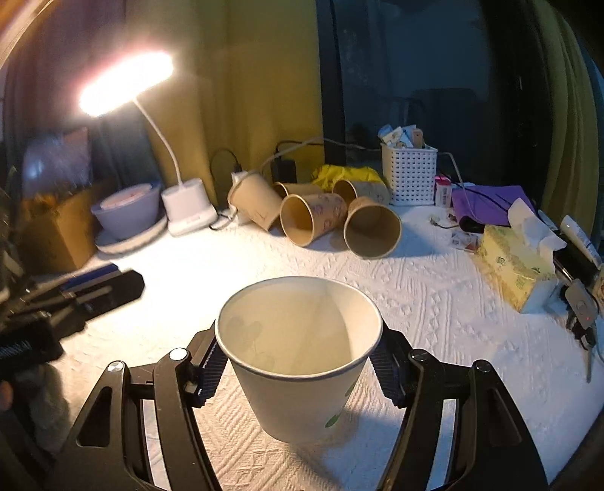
Question: So how far away from us is the white paper cup in this picture? Measure in centimetres. (Use not visible if it's out of view.)
Answer: around 12.2 cm

Question: Where in the image can you see a white tablecloth? (Use not visible if it's out of view.)
Answer: (434,302)

Question: How far is the white basket from me, looking through this camera? Measure in centimetres. (Use not visible if it's out of view.)
Answer: around 39.5 cm

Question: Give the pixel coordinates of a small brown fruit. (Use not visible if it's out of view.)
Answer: not visible

